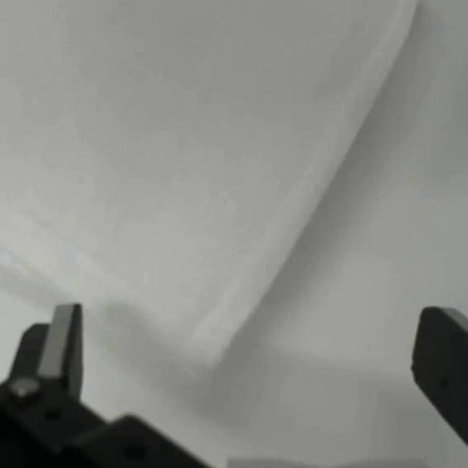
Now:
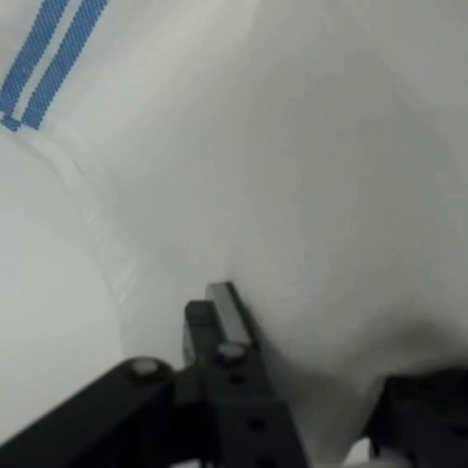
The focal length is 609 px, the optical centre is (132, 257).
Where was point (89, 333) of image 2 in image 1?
out of view
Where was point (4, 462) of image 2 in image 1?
on the gripper
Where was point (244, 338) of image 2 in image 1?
on the gripper
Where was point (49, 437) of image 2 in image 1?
on the gripper
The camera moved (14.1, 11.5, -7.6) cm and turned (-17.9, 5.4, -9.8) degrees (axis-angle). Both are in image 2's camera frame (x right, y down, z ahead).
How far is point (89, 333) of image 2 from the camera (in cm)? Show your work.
Match in image 1: out of view, so can't triangulate
Estimated depth ~ 39.9 cm
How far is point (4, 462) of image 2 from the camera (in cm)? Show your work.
Match in image 1: it moves with the camera, so can't triangulate
Estimated depth ~ 9.4 cm
